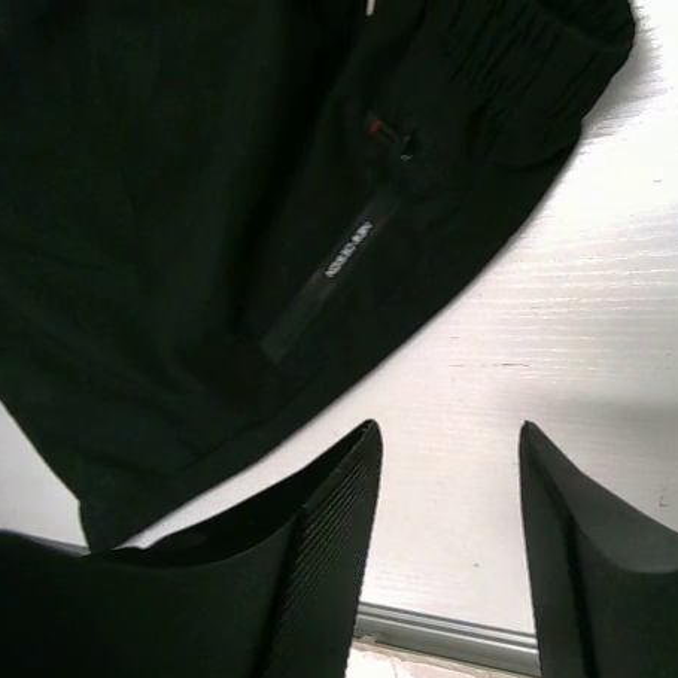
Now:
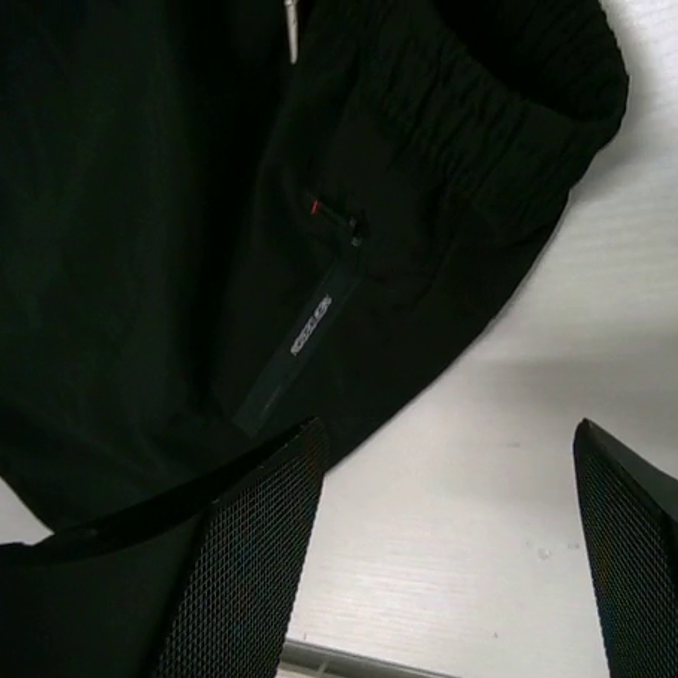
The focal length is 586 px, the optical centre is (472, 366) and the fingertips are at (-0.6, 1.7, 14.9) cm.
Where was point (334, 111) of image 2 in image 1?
[401, 48]
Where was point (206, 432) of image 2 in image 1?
[232, 354]
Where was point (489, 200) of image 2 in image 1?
[522, 118]
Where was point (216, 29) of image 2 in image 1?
out of view
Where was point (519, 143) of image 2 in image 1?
[551, 63]
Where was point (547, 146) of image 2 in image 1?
[573, 65]
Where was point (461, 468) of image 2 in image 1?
[462, 388]
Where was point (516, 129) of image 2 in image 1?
[551, 49]
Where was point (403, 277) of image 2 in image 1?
[439, 196]
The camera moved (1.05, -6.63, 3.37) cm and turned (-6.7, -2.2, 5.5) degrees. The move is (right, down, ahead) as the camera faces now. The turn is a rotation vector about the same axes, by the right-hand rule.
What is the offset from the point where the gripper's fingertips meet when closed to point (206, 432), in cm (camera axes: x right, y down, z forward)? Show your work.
Match in image 1: (232, 354)
Lens distortion: small
Corrected for the turn = (232, 354) rotated by (6.7, 2.2, -5.5) degrees = (253, 308)
Disparity in y = 308 − 432 = -124 px
Pixels from centre = 308 − 366 = -58 px
Depth = (focal length × move down − pixels from centre × move ahead) ÷ disparity = (586 × (-6.63) − (-58) × 3.37) ÷ (-124) = (-3885.18 − (-195.46)) ÷ (-124) = -3689.72 ÷ (-124) = 29.8 cm
Right of the camera ≈ -13.7 cm
Down from the camera ≈ 3.4 cm
Offset = (right, down, depth) − fingertips = (-13.7, 3.4, 29.8) − (-0.6, 1.7, 14.9) = (-13.1, 1.7, 14.9) cm
Between the fingers? no
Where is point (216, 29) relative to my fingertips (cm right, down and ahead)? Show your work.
Match in image 1: out of view, so can't triangulate
Estimated depth ≈ 19.3 cm
Right of the camera ≈ -8.6 cm
Down from the camera ≈ -11.3 cm
Offset = (right, down, depth) − fingertips = (-8.6, -11.3, 19.3) − (-0.6, 1.7, 14.9) = (-8.0, -13.0, 4.4) cm
Between the fingers? no
